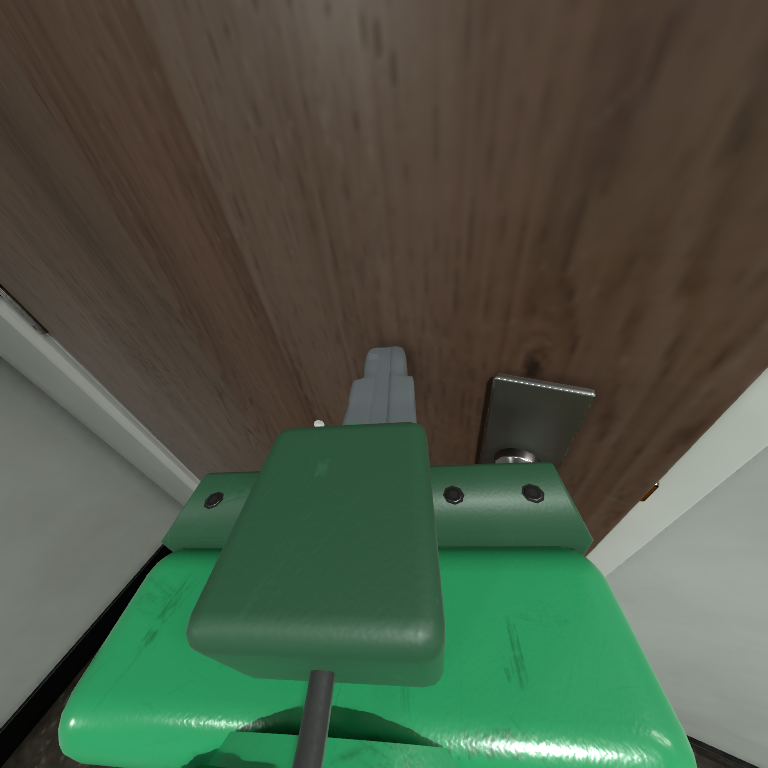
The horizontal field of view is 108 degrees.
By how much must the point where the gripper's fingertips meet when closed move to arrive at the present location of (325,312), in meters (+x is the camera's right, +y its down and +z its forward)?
(-0.037, -0.033, 0.004)

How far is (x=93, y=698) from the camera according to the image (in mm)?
44

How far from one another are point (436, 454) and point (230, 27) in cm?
22.4

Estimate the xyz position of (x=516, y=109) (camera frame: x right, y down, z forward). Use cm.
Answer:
(3.8, -7.8, 7.9)

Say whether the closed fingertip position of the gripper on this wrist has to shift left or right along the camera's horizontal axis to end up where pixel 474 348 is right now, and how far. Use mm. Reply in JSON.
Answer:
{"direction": "right", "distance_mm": 41}

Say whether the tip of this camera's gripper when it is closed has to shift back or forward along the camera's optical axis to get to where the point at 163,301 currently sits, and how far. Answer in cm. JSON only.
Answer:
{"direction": "forward", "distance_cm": 7.7}

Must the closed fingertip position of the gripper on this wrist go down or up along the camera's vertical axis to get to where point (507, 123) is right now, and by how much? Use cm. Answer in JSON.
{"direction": "up", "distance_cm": 6.8}

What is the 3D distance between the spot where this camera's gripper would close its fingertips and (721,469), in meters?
0.21

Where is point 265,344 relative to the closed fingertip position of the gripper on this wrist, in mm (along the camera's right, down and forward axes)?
(-92, -21, 51)

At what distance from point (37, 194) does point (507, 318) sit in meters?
0.36

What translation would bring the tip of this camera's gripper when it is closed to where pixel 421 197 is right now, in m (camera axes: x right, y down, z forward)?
(0.011, -0.061, -0.054)

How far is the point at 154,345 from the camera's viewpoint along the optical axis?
304 millimetres

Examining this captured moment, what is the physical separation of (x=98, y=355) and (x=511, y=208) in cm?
58.1

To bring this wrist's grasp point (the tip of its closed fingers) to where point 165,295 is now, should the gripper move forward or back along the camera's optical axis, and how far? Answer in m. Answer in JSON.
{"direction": "forward", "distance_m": 0.070}

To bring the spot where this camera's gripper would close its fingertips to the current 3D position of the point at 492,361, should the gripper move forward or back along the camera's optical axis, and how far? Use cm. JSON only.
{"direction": "back", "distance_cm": 2.4}

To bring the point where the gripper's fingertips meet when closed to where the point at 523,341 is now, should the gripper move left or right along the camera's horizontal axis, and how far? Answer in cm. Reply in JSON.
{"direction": "right", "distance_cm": 5.8}

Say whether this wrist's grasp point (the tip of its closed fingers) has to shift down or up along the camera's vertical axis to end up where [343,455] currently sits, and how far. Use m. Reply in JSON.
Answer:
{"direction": "down", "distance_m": 0.022}

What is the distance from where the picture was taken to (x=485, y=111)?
8.2 cm

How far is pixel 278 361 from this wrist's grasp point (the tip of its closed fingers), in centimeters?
10.3

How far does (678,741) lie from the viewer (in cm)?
3.5
